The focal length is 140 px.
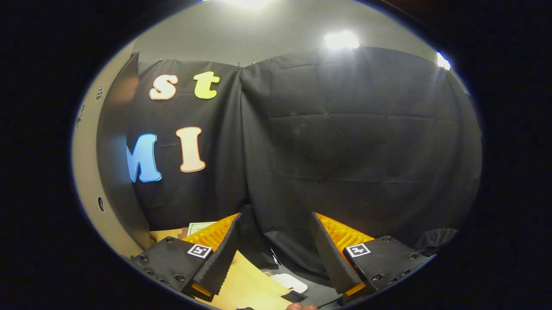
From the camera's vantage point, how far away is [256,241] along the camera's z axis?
88.1 cm

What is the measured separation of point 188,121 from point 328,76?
2.654 feet

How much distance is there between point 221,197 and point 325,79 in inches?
37.69

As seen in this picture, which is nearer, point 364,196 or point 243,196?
point 364,196

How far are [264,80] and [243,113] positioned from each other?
284mm

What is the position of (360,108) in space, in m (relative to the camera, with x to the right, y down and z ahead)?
(0.380, -0.258, 0.503)

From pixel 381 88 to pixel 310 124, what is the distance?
436 mm

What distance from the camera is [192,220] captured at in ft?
2.078

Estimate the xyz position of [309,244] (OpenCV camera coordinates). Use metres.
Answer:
(0.205, 0.608, 0.691)

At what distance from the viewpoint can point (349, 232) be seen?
0.092 meters

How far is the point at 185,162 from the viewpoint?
640 millimetres

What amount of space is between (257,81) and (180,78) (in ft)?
1.700

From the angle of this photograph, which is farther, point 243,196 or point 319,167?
point 243,196

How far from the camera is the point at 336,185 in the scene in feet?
1.981

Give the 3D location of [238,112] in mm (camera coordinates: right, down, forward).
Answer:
(-244, -332, 813)

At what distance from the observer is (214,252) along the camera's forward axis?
6.6 cm

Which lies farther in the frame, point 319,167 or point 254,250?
point 254,250

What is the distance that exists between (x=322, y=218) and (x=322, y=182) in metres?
0.545

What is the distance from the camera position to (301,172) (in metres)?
0.691

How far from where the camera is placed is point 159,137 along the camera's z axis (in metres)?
0.523

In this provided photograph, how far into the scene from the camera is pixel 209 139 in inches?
29.27
